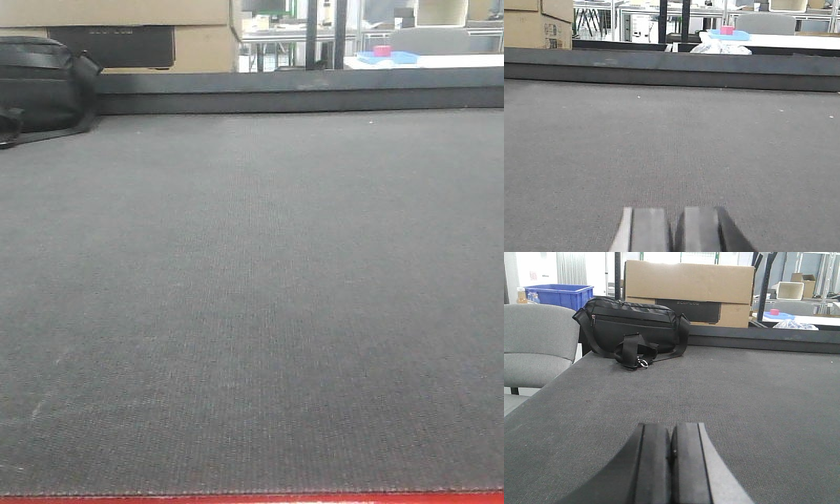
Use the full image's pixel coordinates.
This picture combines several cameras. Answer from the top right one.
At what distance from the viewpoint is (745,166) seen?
21.52 inches

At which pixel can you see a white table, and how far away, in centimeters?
[799,40], 216.9 centimeters

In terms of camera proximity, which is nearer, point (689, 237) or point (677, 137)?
point (689, 237)

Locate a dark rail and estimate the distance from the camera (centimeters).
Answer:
(673, 67), 93.4 centimeters

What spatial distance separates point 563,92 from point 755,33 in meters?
1.890

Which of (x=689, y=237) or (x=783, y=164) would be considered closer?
(x=689, y=237)

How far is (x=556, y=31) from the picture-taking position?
102.1cm

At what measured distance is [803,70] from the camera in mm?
936

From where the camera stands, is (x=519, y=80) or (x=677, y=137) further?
(x=519, y=80)

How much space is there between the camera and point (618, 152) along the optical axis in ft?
1.893

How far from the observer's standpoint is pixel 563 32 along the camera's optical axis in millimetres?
1066

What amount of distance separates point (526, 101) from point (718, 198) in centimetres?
49.5

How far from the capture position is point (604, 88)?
90.3cm

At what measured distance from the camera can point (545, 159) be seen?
0.541 meters

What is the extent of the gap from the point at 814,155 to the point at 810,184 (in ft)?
0.332

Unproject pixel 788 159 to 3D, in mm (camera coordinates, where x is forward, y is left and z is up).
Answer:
(572, -170, -49)

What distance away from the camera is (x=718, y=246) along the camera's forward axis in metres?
0.097

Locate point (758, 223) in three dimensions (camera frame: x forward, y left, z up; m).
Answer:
(0.415, -0.092, -0.103)

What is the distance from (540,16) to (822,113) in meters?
0.667
